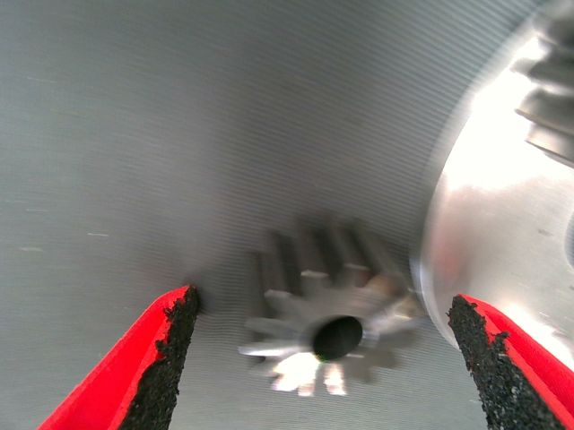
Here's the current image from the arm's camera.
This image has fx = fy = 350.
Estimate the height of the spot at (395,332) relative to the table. Its height is 2.4 cm.
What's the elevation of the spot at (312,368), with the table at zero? It's 2.5 cm up.
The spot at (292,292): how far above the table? Its height is 2.3 cm.
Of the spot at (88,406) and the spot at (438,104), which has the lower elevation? The spot at (438,104) is lower.
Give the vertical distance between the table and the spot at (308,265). It's 2.0 cm up.
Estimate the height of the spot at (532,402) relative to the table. Its height is 4.7 cm.
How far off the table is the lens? It's 7.9 cm up.
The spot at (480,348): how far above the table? Its height is 3.1 cm.
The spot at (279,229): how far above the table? It's 0.0 cm up.
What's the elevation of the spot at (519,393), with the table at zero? It's 4.5 cm up.
